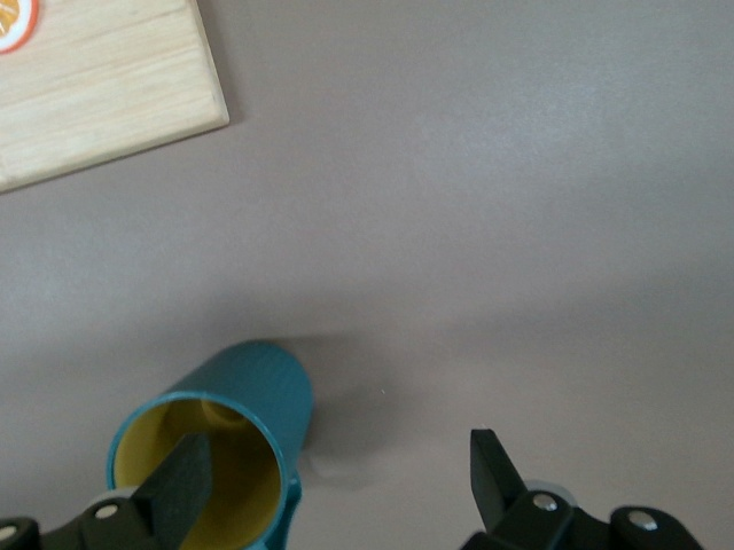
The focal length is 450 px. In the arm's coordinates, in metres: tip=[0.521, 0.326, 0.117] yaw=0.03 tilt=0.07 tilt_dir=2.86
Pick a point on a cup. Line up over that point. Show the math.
Cup: at (248, 395)
Spot straight below the gripper: (363, 353)
Error right in the picture ≈ -0.047 m
Error up in the picture ≈ 0.002 m
Picture right, in the arm's axes = (cos(yaw), sin(yaw)) = (cos(0.03), sin(0.03)) = (1.000, 0.030)
Picture up, in the arm's axes = (-sin(yaw), cos(yaw)) = (-0.030, 1.000)
Move = error right · picture right + error up · picture up = -0.047 · (1.000, 0.030) + 0.002 · (-0.030, 1.000) = (-0.047, 0.001) m
New position = tip + move = (0.521, 0.326) + (-0.047, 0.001) = (0.474, 0.327) m
Distance to move = √((-0.047)² + 0.001²) = 0.047 m
Already lined up (within 0.02 m)? 0.047 ≥ 0.02, so no
